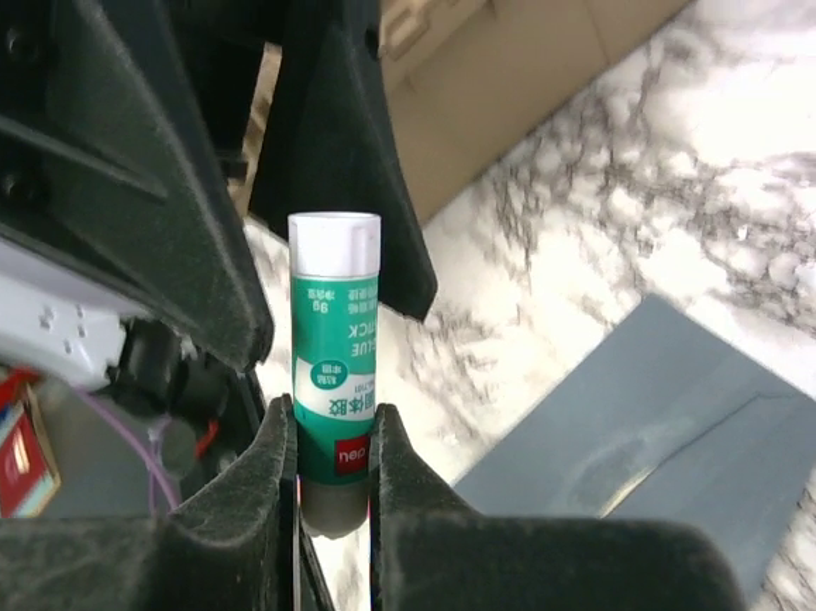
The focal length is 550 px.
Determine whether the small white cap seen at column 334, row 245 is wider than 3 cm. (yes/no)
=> no
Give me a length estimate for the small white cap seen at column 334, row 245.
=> 1.8 cm
